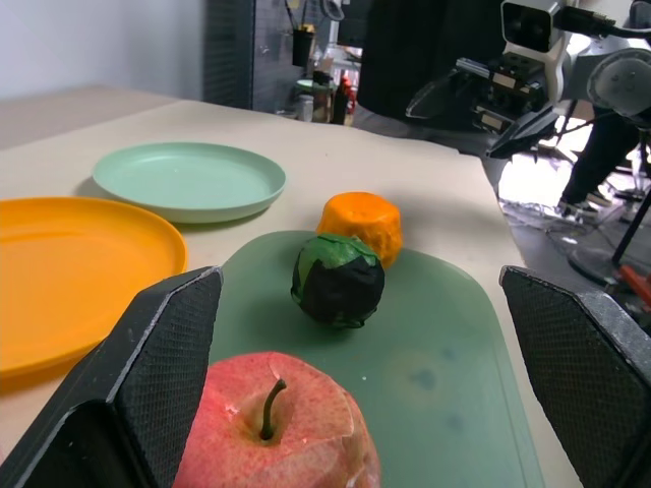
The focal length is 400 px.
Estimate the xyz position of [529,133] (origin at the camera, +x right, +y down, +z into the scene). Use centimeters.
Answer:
(15.6, -8.6, 30.6)

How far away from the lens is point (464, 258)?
1.227 ft

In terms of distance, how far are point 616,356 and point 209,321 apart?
0.08 metres

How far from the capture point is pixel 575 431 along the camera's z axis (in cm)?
7.3

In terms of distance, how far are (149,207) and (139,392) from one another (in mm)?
304

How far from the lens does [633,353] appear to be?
0.06 metres

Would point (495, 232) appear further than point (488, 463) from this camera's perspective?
Yes

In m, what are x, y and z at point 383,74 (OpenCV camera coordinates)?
(0.120, -0.356, 0.834)

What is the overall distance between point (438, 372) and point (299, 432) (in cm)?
14.3

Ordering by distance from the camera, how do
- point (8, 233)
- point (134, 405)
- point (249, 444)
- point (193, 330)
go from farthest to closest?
point (8, 233)
point (249, 444)
point (193, 330)
point (134, 405)

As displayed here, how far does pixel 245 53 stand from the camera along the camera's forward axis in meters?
1.13

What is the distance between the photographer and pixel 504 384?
0.789ft

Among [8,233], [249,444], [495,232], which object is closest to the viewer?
[249,444]

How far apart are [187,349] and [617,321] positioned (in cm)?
7.8

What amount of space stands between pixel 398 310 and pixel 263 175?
0.26 metres

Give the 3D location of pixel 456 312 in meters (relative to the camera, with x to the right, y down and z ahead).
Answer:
(0.096, 0.050, 0.296)

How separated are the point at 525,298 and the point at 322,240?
0.531 ft

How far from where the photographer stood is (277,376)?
141mm

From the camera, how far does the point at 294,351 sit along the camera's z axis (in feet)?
0.79

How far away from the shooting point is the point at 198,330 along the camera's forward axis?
8.5cm

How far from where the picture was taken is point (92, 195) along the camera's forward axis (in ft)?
1.26

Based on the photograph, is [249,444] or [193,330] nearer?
[193,330]

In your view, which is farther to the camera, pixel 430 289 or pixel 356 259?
pixel 430 289
